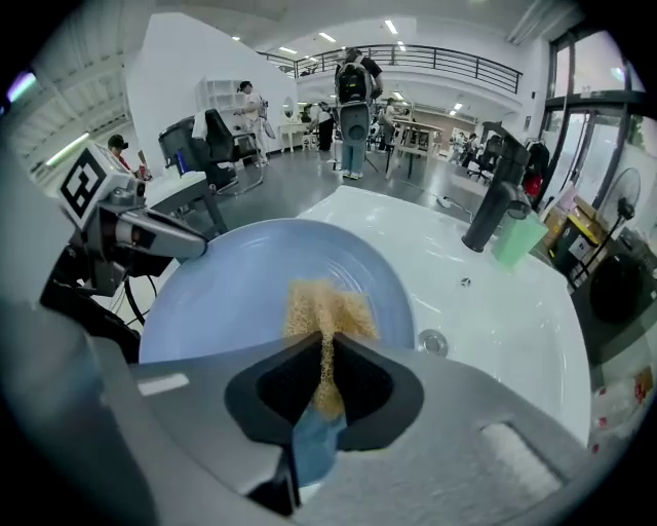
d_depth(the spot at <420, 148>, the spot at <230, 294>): 1.4 m
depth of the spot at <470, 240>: 0.2 m
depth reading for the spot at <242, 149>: 1.4 m
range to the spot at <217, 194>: 1.7 m
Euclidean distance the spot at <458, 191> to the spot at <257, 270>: 2.5 m
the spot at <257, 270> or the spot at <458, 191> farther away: the spot at <458, 191>
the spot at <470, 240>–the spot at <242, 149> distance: 2.0 m
